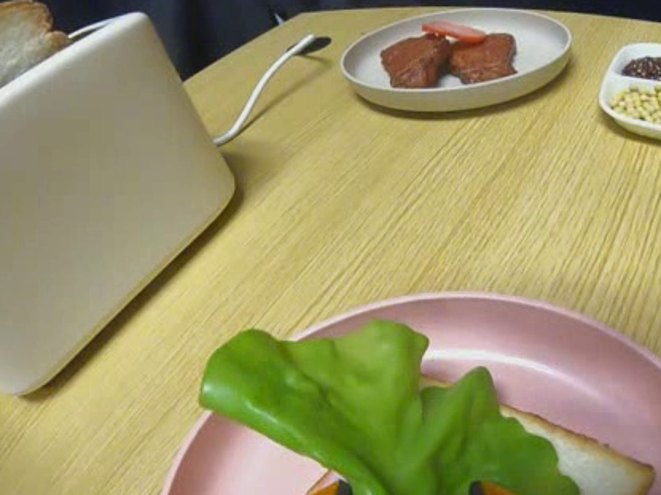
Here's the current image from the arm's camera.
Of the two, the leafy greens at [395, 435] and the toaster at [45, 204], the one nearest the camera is the leafy greens.
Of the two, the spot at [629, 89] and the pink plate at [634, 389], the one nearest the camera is the pink plate at [634, 389].
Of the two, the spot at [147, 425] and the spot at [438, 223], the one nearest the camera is the spot at [147, 425].
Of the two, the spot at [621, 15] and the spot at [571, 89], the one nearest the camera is the spot at [571, 89].
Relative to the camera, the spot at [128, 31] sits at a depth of 24.6 cm.
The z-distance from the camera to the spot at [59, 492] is 22.3 cm.
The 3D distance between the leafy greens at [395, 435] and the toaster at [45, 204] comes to 21.5 cm.
